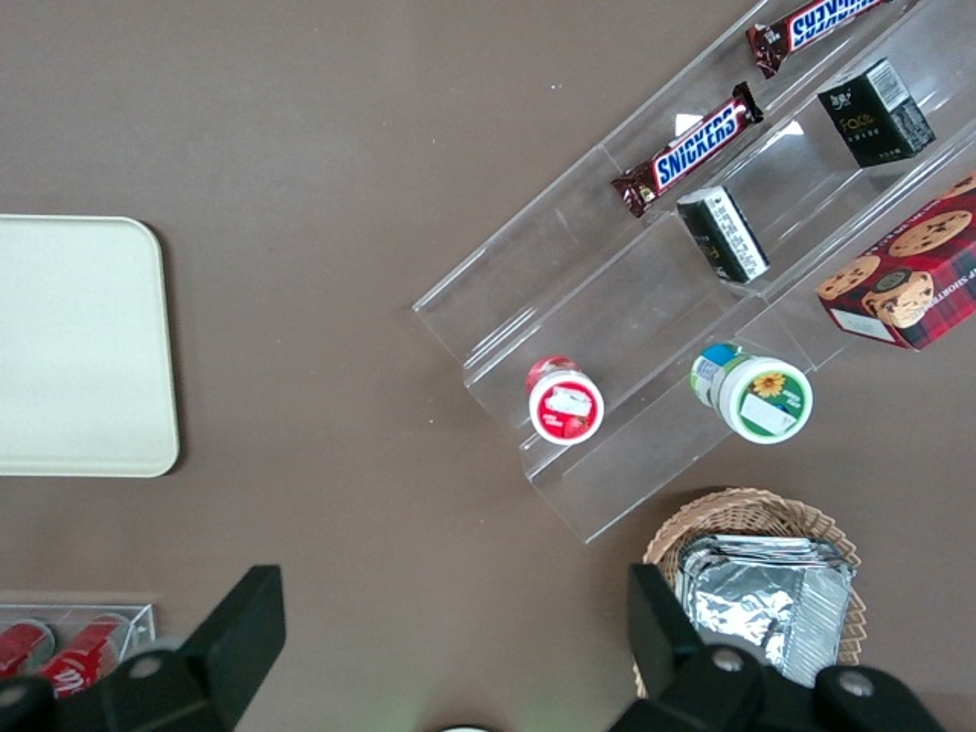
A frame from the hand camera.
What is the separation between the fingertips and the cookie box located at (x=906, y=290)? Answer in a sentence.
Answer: The cookie box located at (x=906, y=290) lies roughly 35.0 cm from the fingertips.
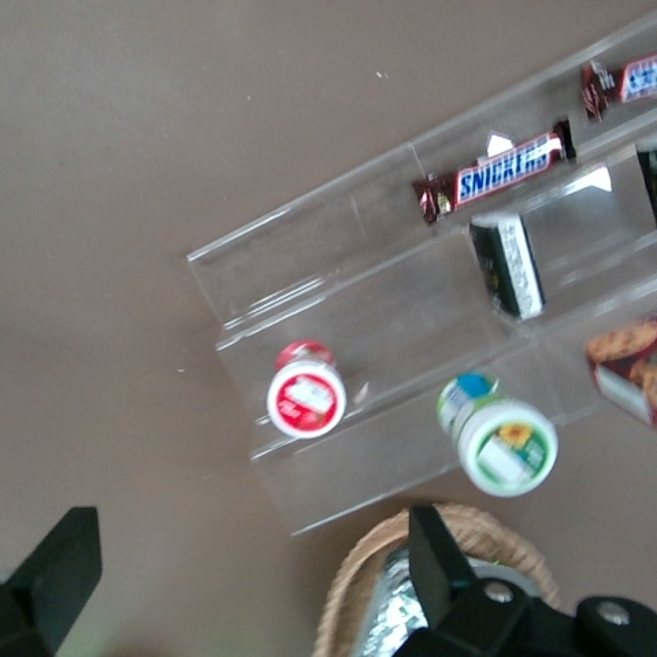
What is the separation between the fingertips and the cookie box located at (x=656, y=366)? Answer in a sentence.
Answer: The cookie box located at (x=656, y=366) lies roughly 29.2 cm from the fingertips.
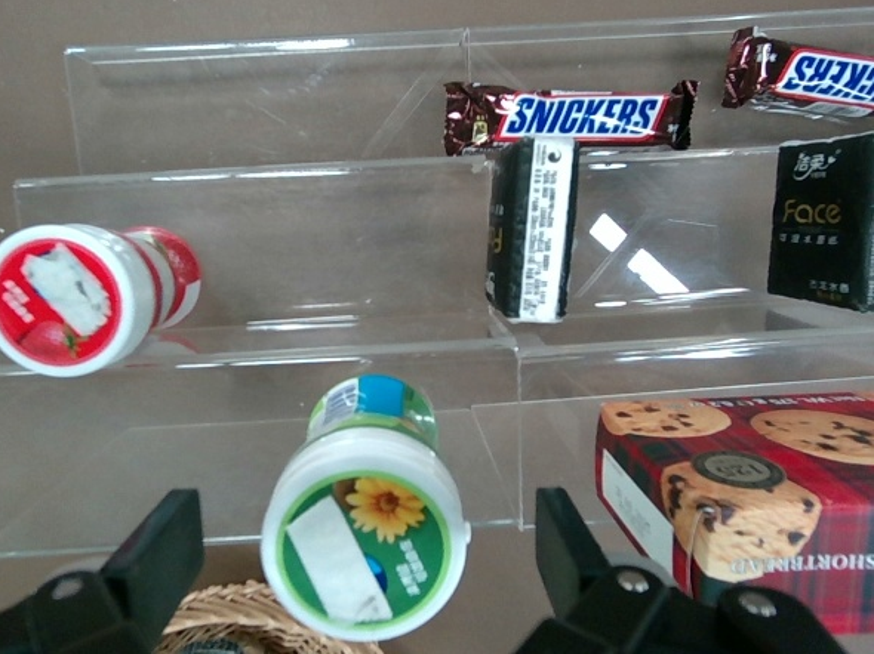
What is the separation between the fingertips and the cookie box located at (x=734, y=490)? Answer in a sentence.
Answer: The cookie box located at (x=734, y=490) lies roughly 10.2 cm from the fingertips.
